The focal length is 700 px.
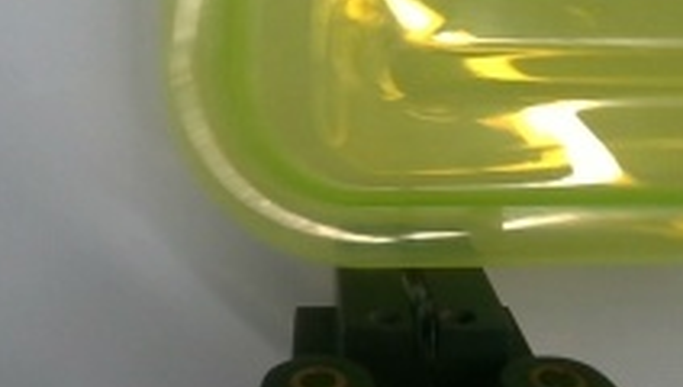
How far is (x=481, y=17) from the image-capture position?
0.12 metres

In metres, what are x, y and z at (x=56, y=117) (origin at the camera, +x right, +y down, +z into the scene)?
(-0.054, -0.014, 0.133)

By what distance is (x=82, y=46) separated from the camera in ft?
0.44

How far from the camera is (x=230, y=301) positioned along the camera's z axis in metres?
0.13

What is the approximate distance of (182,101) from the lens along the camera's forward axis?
0.399 feet

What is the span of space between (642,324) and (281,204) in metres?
0.07

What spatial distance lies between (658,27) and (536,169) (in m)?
0.03

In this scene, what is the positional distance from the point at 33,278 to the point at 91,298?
0.038 ft

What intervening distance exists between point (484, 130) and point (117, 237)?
0.07 m

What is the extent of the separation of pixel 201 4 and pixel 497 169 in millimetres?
57

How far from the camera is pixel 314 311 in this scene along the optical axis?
94 millimetres

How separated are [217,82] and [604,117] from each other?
0.07 m

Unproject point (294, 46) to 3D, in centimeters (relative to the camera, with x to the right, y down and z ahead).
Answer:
(-0.8, -2.5, 12.0)

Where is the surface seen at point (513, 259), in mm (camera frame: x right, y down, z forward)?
(29, 11, 116)

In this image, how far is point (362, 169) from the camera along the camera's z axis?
0.391 ft

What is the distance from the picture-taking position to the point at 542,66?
12.0 cm

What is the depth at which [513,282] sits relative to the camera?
115mm

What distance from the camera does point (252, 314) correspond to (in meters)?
0.13
